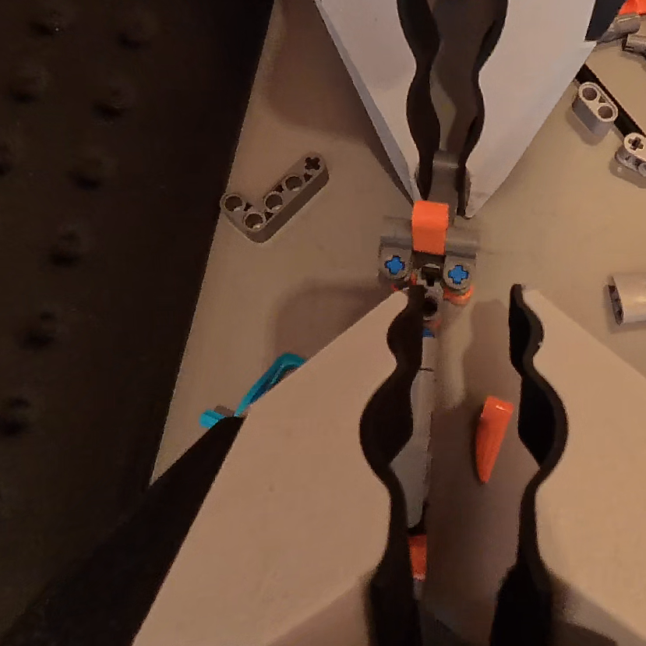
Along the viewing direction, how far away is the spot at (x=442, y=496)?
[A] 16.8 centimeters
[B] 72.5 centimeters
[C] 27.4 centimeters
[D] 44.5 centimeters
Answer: [A] 16.8 centimeters
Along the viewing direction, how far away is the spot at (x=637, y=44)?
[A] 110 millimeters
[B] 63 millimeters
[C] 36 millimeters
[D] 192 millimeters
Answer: [D] 192 millimeters
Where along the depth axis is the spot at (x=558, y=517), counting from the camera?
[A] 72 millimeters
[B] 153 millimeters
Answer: [A] 72 millimeters
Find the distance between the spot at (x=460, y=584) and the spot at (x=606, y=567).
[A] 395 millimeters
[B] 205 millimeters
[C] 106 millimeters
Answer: [C] 106 millimeters
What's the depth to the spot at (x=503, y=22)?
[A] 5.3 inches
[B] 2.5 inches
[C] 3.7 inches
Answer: [A] 5.3 inches
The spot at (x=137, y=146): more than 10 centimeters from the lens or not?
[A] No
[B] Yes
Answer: [B] Yes
